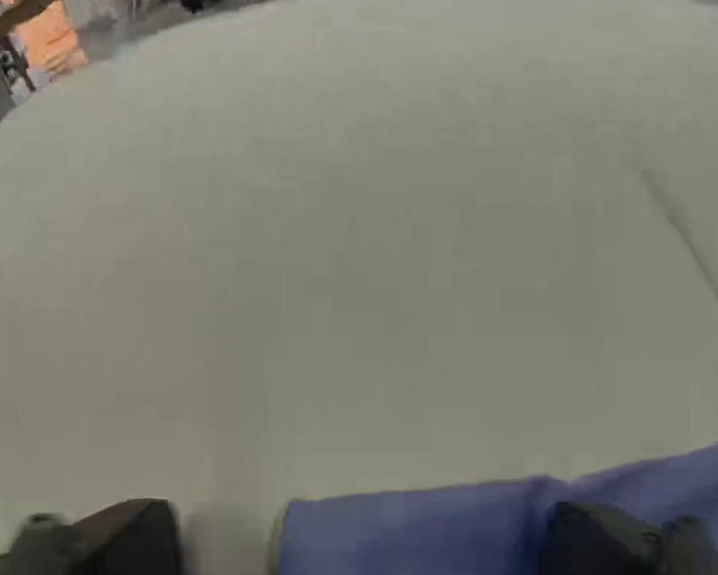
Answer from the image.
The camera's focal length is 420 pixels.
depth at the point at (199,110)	25.6 centimetres
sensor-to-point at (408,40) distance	27.3 centimetres
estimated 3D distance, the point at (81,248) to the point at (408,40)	25.3 centimetres
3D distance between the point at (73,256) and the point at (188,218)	7.0 centimetres
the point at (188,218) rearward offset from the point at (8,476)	6.9 centimetres
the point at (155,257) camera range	16.8 centimetres
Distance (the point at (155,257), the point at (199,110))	14.0 centimetres
